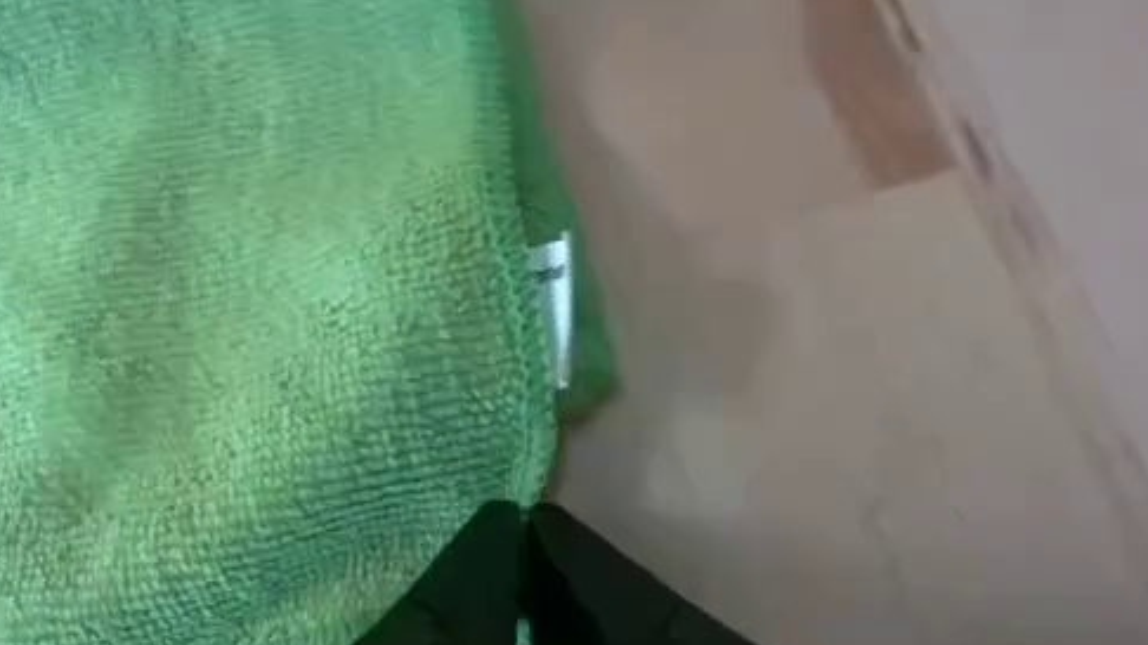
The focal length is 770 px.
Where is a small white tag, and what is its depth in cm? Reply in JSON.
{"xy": [549, 256], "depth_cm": 11.0}
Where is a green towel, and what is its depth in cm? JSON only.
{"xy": [131, 391], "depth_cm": 12.2}
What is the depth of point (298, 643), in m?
0.113
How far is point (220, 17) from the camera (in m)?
0.129
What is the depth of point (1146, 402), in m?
0.091
